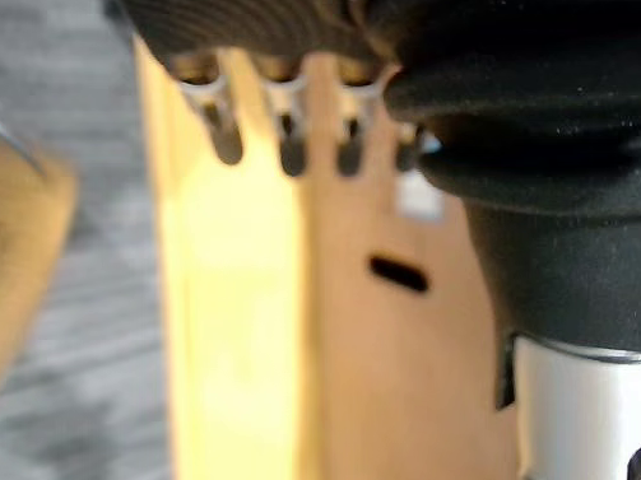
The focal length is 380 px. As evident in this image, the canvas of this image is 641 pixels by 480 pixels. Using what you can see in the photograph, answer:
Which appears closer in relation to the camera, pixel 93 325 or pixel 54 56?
pixel 54 56

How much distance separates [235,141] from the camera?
17.5 centimetres

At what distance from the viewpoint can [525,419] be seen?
8.6cm

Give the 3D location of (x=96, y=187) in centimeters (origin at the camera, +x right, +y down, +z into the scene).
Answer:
(-28.3, -6.6, 47.8)

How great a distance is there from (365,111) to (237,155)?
0.069 meters

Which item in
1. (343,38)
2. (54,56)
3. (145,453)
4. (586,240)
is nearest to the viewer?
(586,240)

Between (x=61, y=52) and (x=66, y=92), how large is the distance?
42 mm

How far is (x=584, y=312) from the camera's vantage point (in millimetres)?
68

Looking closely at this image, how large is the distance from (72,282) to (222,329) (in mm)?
233

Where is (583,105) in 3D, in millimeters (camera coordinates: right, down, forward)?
(34, -18, 53)

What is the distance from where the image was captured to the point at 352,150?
0.159 metres

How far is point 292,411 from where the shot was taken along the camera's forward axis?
48.7cm

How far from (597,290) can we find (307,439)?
52.5cm

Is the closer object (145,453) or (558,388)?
(558,388)

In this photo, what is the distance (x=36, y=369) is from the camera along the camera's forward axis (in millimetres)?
478

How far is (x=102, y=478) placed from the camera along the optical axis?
22.05 inches

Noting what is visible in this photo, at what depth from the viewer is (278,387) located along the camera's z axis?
0.465m

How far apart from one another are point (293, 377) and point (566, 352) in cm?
43.7

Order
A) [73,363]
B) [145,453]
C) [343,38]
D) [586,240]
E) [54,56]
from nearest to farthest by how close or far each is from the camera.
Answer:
[586,240] → [343,38] → [54,56] → [73,363] → [145,453]

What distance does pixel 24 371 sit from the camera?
18.49 inches

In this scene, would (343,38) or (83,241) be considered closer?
(343,38)

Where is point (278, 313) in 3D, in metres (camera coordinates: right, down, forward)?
(-0.049, 0.086, 0.443)

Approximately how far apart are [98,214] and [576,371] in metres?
0.533
